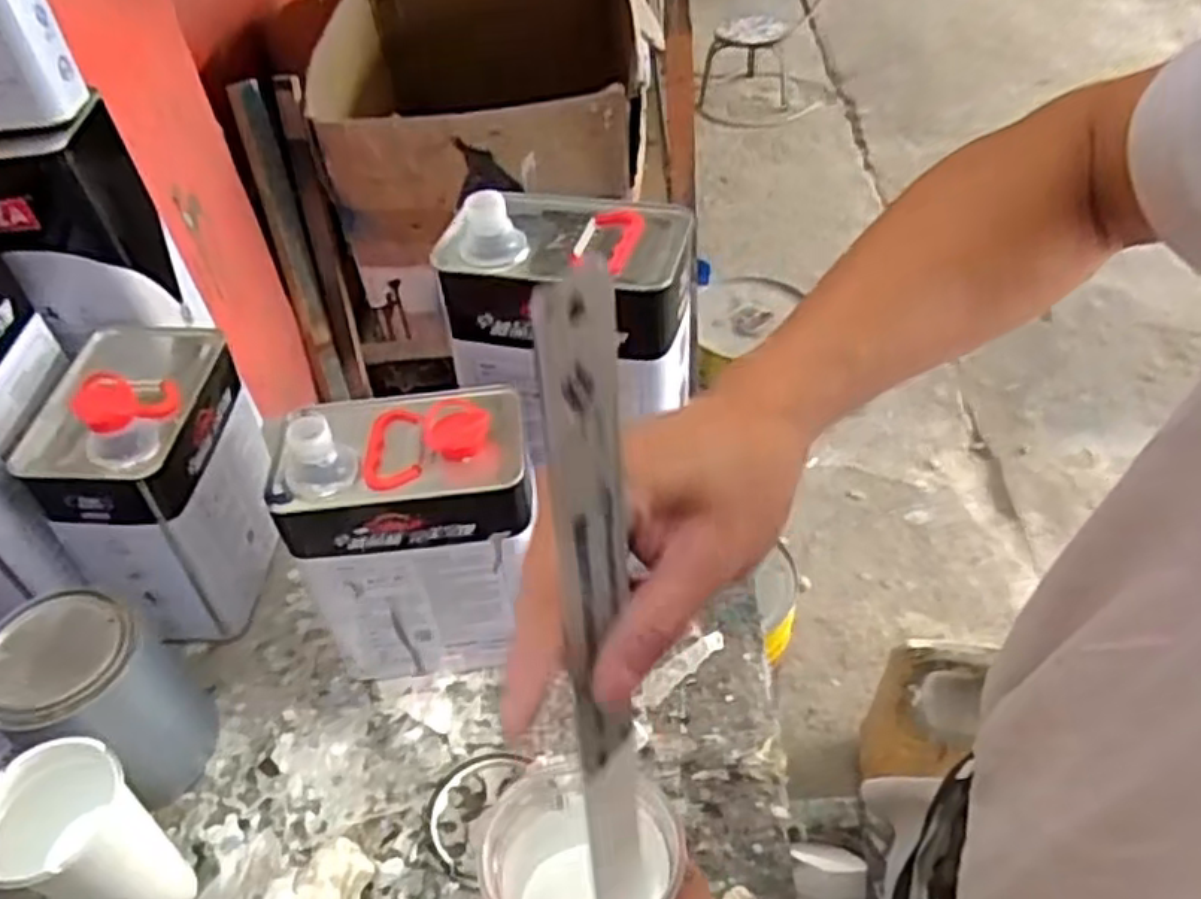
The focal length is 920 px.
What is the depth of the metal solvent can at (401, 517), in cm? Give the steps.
Edges: (405, 397), (403, 679)
Actual span ~ 21.1 cm
Apparent span = sqrt((405 - 403)**2 + (679 - 397)**2) = 282 px
Distance from the camera = focal length * actual span / apparent span = 920 * 21.1 / 282 = 68.8 cm
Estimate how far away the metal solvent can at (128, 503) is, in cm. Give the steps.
Edges: (172, 328), (172, 643)
Actual span ~ 25.0 cm
Apparent span = 643 - 328 = 315 px
Distance from the camera = focal length * actual span / apparent span = 920 * 25.0 / 315 = 73.0 cm
